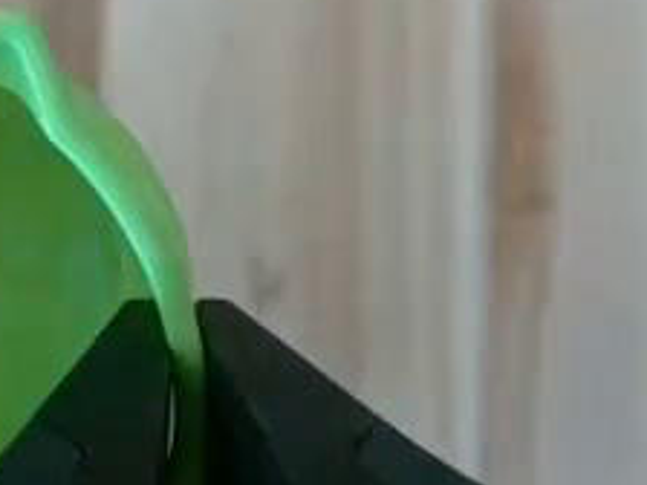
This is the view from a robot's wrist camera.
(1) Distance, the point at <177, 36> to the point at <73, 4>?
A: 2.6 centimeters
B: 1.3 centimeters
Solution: A
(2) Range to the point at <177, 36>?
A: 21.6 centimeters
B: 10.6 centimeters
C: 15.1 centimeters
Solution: A
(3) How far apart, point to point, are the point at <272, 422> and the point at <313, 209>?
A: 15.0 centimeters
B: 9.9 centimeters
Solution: A
